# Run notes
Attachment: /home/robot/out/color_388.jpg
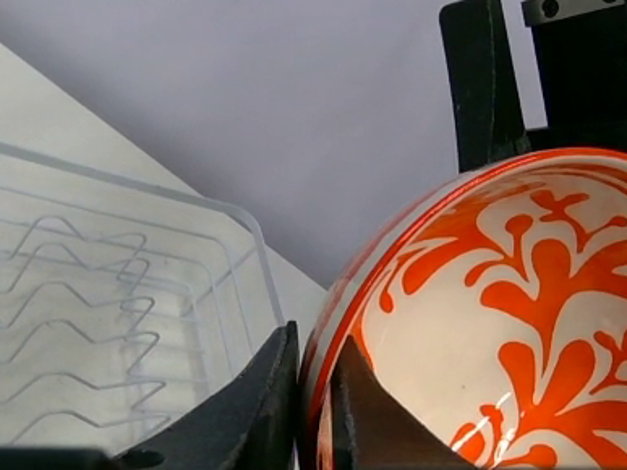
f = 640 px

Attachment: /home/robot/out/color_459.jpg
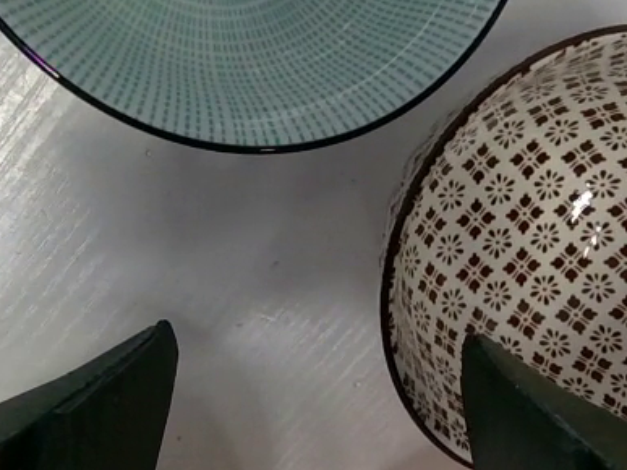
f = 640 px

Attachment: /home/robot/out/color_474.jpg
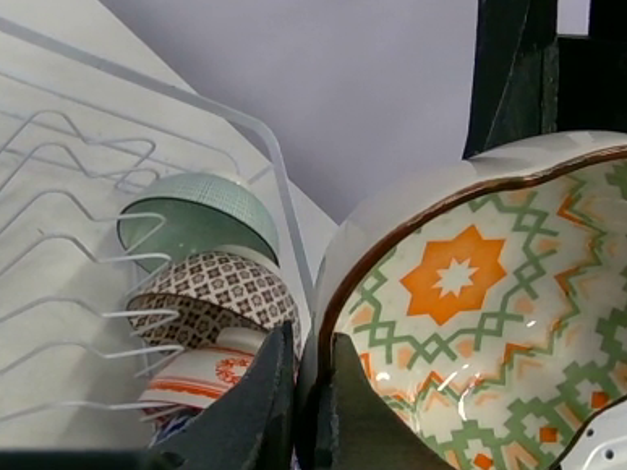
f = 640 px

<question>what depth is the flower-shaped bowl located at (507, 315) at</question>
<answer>166 millimeters</answer>
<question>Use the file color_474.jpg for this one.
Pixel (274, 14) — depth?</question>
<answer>636 millimeters</answer>
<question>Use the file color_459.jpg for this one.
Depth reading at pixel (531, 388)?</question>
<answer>102 millimeters</answer>
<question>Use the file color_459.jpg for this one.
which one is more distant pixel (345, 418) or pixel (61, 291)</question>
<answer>Pixel (345, 418)</answer>
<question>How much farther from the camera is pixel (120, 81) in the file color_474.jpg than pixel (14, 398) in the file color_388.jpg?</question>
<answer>144 millimeters</answer>
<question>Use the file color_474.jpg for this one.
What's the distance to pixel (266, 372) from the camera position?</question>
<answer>112 millimeters</answer>
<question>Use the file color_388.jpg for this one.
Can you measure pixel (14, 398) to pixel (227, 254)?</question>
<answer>285 millimeters</answer>
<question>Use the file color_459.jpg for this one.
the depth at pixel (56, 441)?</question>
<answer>89 millimeters</answer>
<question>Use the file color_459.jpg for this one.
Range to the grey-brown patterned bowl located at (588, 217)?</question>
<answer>189 millimeters</answer>
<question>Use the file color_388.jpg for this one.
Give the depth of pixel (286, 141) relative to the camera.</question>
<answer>713 millimeters</answer>
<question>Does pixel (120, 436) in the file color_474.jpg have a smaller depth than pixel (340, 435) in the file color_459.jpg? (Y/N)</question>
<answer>N</answer>
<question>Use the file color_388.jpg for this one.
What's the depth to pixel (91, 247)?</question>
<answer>582 millimeters</answer>
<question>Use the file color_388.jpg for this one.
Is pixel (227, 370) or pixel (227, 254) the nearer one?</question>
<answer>Pixel (227, 370)</answer>
